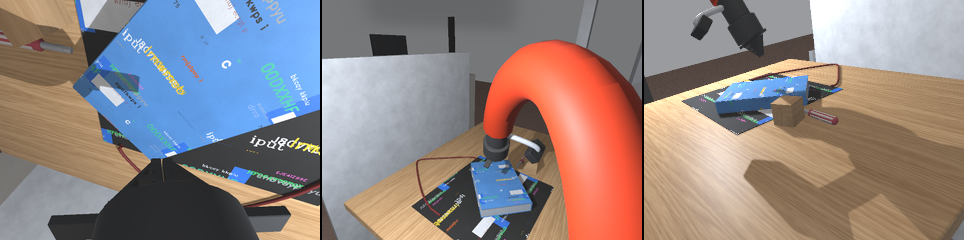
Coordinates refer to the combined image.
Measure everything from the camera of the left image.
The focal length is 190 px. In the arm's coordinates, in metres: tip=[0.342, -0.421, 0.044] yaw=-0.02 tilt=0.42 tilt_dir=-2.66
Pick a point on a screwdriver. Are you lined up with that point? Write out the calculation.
Screwdriver: pixel (33, 45)
Going straight down, the gripper lands at: (183, 101)
Offset right in the image: about -0.193 m
Offset up in the image: about 0.029 m
Image right, in the arm's axes = (cos(yaw), sin(yaw)) = (cos(-0.02), sin(-0.02)) = (1.000, -0.020)
Image up, in the arm's axes = (-sin(yaw), cos(yaw)) = (0.020, 1.000)
Move = offset right * image right + offset up * image up = -0.193 * (1.000, -0.020) + 0.029 * (0.020, 1.000) = (-0.192, 0.033) m
Goal = tip + move = (0.342, -0.421) + (-0.192, 0.033) = (0.150, -0.388) m
Length of the move = sqrt((-0.192)^2 + 0.033^2) = 0.195 m
Lined up (within 0.02 m)? 0.195 >= 0.02, so no
